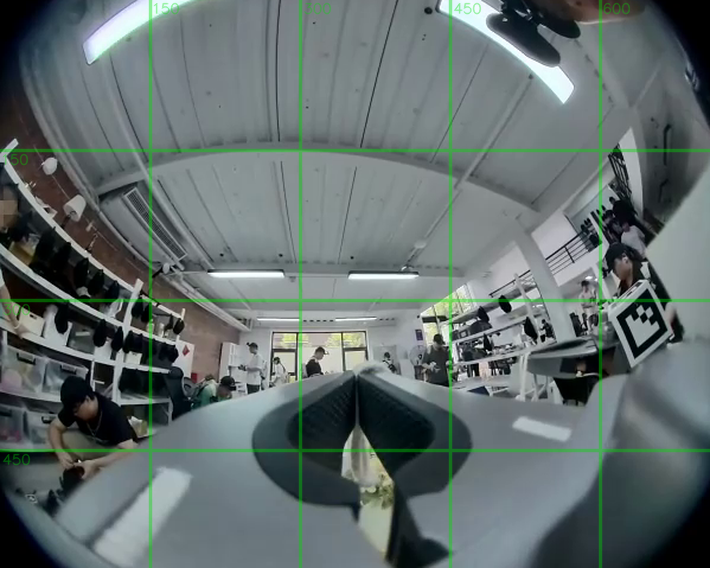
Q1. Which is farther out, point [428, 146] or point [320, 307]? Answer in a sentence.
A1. Of point [428, 146] and point [320, 307], the one sitting further away is point [320, 307].

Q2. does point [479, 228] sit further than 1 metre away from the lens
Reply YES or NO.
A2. YES.

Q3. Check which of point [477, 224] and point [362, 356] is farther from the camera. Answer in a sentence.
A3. Between point [477, 224] and point [362, 356], the object deeper in the scene is point [362, 356].

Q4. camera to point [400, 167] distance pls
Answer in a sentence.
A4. From the viewpoint of this photo, point [400, 167] is 1.43 metres away.

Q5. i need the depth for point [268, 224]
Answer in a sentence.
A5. From the viewpoint of this photo, point [268, 224] is 2.19 metres away.

